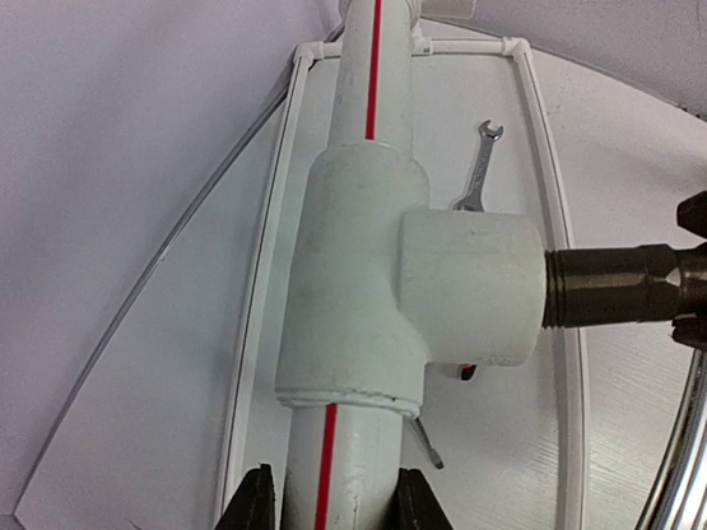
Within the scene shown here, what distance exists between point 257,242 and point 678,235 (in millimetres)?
590

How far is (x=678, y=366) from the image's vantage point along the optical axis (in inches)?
16.59

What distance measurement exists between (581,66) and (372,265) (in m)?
0.767

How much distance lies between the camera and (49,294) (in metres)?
0.451

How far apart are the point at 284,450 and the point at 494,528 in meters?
0.248

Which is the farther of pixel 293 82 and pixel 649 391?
pixel 293 82

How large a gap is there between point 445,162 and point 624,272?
52.6cm

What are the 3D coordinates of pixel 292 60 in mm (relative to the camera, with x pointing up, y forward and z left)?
(368, 718, 108)

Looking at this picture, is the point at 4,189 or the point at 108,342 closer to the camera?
the point at 4,189

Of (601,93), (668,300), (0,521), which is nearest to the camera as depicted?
(668,300)

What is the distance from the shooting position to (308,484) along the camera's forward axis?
79 millimetres

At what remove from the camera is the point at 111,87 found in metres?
0.428

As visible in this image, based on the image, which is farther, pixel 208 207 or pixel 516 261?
pixel 208 207

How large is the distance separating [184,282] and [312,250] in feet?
1.706

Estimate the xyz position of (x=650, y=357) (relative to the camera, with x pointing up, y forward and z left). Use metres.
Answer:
(-0.110, 0.433, -0.360)

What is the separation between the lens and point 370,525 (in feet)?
0.226

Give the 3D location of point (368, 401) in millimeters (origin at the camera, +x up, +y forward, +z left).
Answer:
(-27, 84, -3)

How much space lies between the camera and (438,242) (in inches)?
3.59

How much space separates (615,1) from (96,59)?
0.763m

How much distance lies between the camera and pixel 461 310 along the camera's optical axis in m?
0.088

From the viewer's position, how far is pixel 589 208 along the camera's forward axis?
528mm

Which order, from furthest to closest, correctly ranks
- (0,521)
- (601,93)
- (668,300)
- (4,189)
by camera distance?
1. (601,93)
2. (0,521)
3. (4,189)
4. (668,300)

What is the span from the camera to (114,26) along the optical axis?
0.392 m
